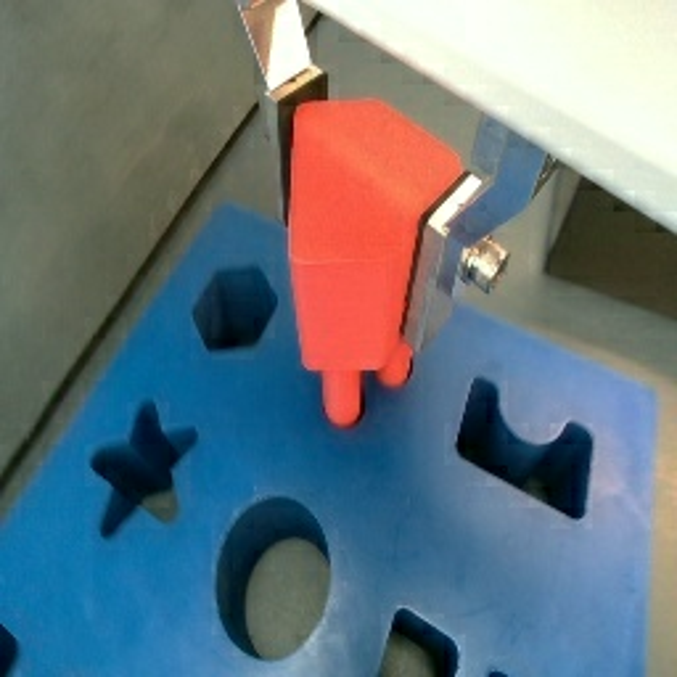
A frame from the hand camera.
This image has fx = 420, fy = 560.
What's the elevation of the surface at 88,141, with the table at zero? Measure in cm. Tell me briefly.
The surface at 88,141 is 5.3 cm above the table.
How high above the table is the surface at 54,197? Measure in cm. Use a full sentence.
Relative to the table, the height of the surface at 54,197 is 4.8 cm.
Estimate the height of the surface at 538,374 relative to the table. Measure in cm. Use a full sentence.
Relative to the table, the height of the surface at 538,374 is 4.7 cm.
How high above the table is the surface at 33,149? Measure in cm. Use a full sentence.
Measured up from the table, the surface at 33,149 is at 6.5 cm.
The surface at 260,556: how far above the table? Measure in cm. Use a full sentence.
Relative to the table, the height of the surface at 260,556 is 0.0 cm.
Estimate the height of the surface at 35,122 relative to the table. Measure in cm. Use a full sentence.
Measured up from the table, the surface at 35,122 is at 7.1 cm.
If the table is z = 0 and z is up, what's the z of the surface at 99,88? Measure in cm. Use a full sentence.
Measured up from the table, the surface at 99,88 is at 6.5 cm.
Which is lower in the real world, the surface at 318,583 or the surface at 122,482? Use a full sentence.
Of the surface at 318,583 and the surface at 122,482, the surface at 318,583 is lower.
